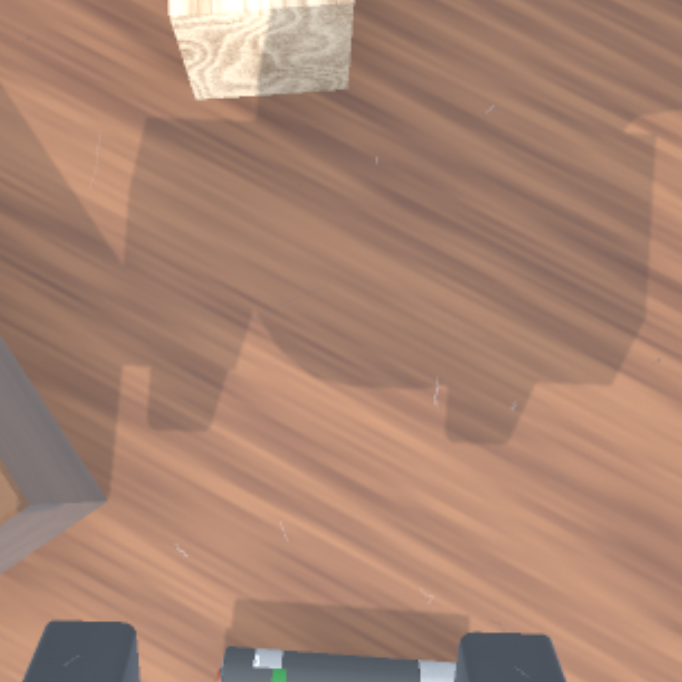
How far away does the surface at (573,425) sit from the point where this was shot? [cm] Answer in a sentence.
The surface at (573,425) sits 18.9 cm from the camera.
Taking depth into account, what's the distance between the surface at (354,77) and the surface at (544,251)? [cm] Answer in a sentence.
Taking depth into account, the surface at (354,77) and the surface at (544,251) are 5.8 cm apart.
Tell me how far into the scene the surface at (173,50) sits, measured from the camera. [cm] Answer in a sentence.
The surface at (173,50) lies at roughly 20.1 cm from the camera.
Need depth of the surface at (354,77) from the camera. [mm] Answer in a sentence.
From the viewpoint of this photo, the surface at (354,77) is 201 mm away.
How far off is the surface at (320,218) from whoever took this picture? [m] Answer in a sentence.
In camera coordinates, the surface at (320,218) has a depth of 0.195 m.
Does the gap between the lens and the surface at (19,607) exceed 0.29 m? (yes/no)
no
